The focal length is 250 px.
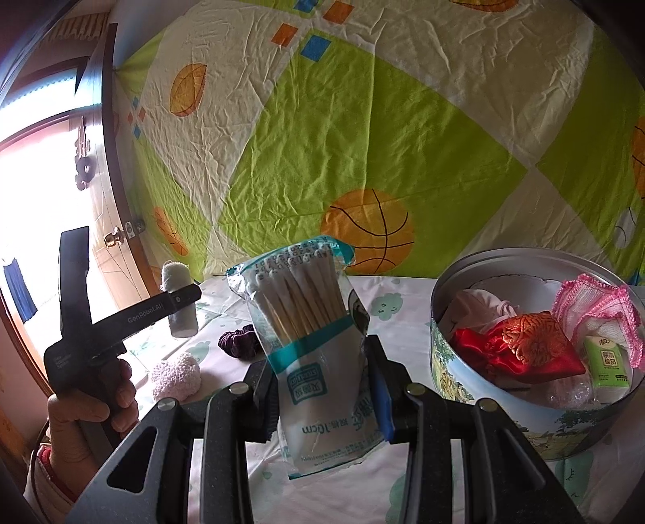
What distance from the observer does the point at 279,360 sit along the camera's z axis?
0.308ft

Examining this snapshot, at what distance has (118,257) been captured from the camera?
70.7cm

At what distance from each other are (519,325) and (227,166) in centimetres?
47.4

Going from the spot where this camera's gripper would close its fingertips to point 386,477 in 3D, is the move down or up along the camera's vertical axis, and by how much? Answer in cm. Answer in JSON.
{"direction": "down", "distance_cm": 10.8}

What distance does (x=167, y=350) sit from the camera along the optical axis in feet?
1.103

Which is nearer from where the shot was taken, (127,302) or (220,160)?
(220,160)

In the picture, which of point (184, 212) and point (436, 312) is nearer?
point (436, 312)

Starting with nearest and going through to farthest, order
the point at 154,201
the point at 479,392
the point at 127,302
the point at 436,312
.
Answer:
the point at 479,392, the point at 436,312, the point at 154,201, the point at 127,302

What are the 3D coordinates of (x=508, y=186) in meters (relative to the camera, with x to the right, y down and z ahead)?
(0.238, -0.119, 0.242)

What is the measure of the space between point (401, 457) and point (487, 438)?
13.1 cm

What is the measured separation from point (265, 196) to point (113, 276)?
100.9 centimetres

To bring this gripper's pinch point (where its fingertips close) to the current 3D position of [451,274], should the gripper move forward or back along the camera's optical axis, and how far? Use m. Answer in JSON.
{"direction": "forward", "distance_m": 0.132}

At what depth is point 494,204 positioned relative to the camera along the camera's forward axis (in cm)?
26.6

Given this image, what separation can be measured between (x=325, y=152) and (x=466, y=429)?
13.39 inches

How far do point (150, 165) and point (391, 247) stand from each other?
2.077ft

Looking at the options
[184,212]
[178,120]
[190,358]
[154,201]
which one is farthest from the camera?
[154,201]

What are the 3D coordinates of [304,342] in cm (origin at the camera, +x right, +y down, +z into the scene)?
(-0.8, 2.5, 9.4)

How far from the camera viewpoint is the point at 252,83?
0.294 meters

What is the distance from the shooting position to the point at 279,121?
1.026ft

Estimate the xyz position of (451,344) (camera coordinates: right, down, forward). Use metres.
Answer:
(0.100, 0.053, 0.174)

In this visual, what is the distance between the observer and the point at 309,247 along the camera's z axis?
0.353 ft

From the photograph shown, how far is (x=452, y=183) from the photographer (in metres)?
0.270

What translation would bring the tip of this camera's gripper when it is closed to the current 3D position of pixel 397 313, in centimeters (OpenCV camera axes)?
(9.5, 1.1, 18.9)

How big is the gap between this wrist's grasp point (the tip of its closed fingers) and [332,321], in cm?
3.6

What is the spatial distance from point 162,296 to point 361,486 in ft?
0.678

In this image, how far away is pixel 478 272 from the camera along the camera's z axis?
287 mm

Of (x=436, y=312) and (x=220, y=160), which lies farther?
(x=220, y=160)
